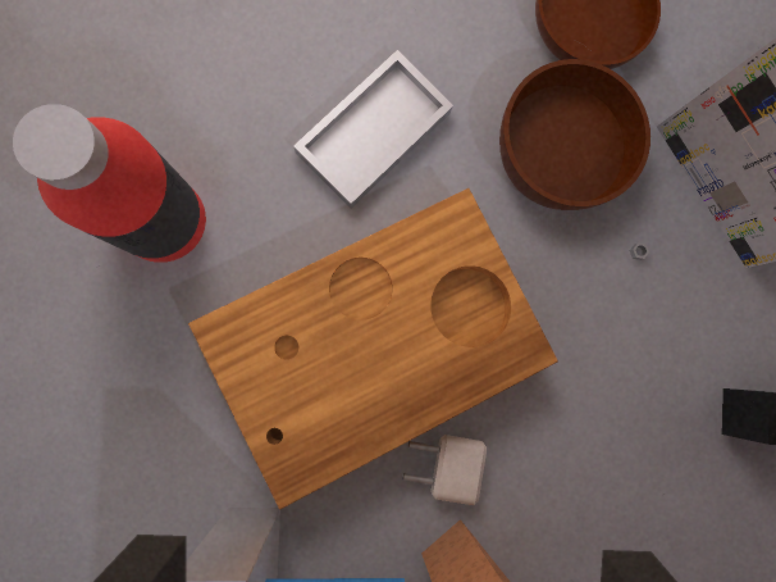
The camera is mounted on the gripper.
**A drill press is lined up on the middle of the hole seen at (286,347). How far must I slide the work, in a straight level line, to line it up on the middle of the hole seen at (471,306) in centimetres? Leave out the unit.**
11

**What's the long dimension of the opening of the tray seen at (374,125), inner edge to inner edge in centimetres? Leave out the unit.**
8

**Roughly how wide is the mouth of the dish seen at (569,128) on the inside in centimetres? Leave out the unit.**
8

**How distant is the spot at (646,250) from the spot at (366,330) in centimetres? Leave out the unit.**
19

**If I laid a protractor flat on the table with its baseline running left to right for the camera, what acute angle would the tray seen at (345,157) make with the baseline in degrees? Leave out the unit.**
45

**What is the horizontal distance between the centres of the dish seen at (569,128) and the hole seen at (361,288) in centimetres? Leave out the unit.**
16

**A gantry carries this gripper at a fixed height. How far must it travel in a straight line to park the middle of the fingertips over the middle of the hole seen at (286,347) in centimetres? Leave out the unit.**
7

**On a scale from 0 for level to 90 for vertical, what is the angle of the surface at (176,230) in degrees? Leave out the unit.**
90

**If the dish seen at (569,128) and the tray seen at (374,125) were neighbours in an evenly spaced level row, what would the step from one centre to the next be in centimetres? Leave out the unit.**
12

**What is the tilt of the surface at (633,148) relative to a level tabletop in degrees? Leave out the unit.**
81

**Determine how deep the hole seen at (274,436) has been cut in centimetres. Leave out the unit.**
2

